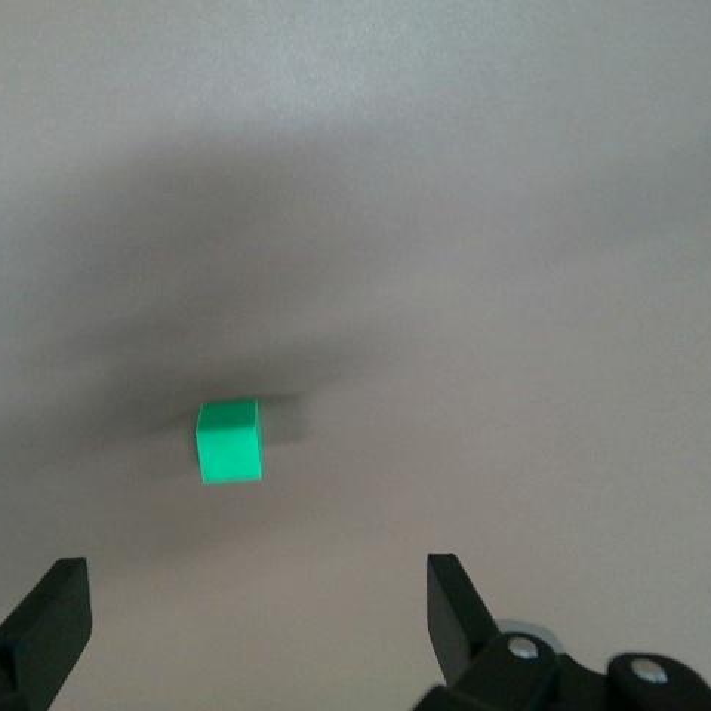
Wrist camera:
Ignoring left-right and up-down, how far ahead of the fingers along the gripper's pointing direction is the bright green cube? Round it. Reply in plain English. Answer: Something like 7 in.
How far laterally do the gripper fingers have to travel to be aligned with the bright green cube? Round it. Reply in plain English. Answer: About 1 in left.
